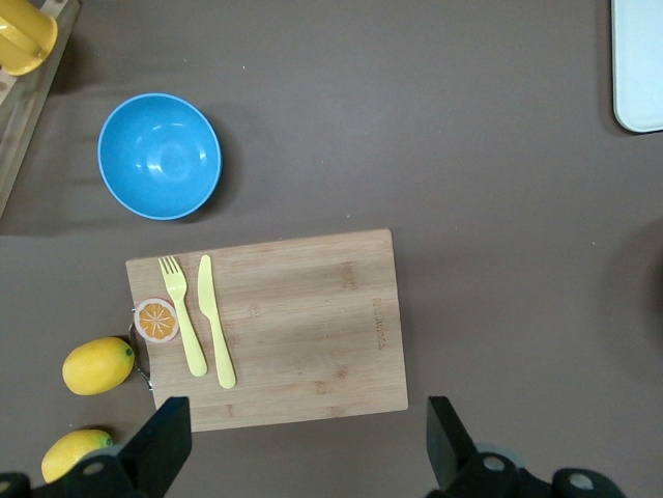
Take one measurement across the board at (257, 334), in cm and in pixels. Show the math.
True size ≈ 32.4 cm
Edges: (147, 347), (399, 318)
Apparent size = √((399 − 147)² + (347 − 318)²) = 254 px
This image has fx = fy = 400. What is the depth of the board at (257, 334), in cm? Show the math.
Depth = focal length × true size / apparent size = 400 × 32.4 / 254 = 51.0 cm
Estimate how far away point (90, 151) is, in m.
0.49
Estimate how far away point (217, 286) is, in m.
0.50
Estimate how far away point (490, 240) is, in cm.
49.9
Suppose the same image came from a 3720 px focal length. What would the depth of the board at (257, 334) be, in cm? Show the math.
Depth = focal length × true size / apparent size = 3720 × 32.4 / 254 = 474.5 cm
